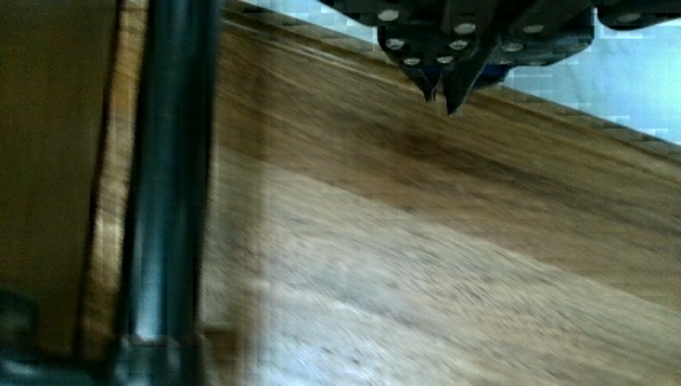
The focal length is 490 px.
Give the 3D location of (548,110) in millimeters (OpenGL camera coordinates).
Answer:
(85, 33, -211)

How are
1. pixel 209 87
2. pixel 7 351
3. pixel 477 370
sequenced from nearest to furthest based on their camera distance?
pixel 7 351, pixel 209 87, pixel 477 370

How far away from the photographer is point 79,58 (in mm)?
191

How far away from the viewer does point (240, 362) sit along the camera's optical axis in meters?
0.189

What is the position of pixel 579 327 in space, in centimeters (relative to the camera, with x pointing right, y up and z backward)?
(8.9, -5.4, -19.2)

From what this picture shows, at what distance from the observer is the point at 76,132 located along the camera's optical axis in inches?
7.38

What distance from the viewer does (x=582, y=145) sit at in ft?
0.681

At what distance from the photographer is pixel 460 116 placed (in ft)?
0.689

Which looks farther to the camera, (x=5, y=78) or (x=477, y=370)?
(x=477, y=370)

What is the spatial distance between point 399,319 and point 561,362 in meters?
0.064

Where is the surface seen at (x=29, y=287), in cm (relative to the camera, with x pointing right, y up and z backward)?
(-10.4, -3.2, -16.2)

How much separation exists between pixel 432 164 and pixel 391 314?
63mm

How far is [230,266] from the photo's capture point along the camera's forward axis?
0.197 metres

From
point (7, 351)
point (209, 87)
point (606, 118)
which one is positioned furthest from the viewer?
point (606, 118)

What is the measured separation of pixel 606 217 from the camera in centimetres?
20.1

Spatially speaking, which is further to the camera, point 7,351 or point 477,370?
point 477,370

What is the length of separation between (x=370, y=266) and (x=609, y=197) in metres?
0.102

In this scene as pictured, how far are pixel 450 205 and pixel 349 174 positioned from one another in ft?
0.142

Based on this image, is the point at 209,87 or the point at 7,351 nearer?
the point at 7,351

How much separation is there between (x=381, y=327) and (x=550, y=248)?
0.074m

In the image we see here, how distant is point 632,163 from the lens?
0.675 feet

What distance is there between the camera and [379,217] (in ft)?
0.659

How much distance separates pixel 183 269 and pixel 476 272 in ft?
0.377
